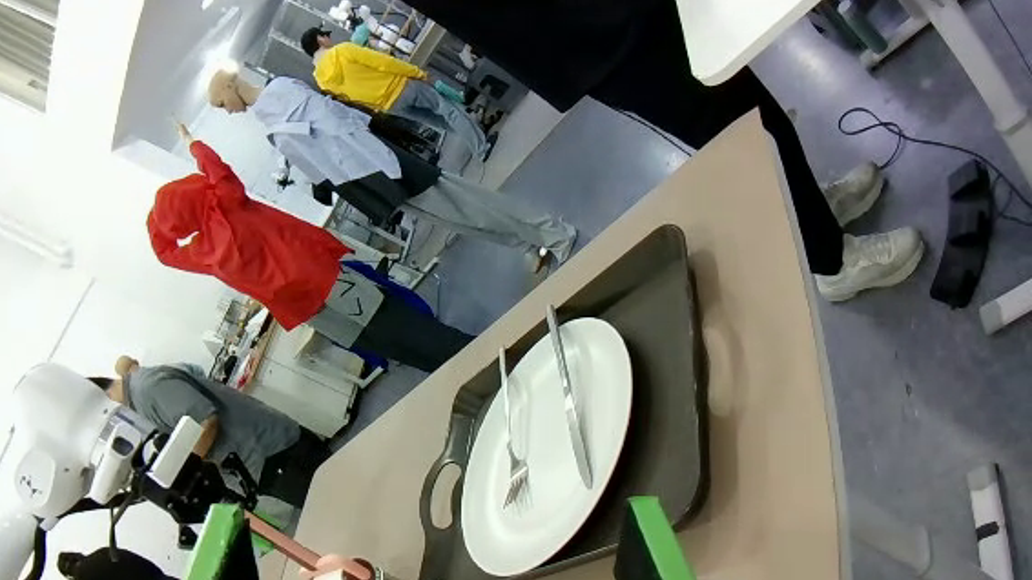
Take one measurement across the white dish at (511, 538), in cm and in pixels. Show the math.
Physical size ≈ 25.4 cm
Edge pixels: (485, 571), (608, 325)
Size in pixels = √((608 − 485)² + (571 − 325)²) = 275 px
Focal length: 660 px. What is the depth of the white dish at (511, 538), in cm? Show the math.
Depth = focal length × physical size ÷ size in pixels = 660 × 25.4 ÷ 275 = 61.0 cm
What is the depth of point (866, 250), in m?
1.255
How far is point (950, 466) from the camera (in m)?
0.966
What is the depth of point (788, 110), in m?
1.831
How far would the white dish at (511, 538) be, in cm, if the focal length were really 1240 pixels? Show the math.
Depth = focal length × physical size ÷ size in pixels = 1240 × 25.4 ÷ 275 = 114.5 cm
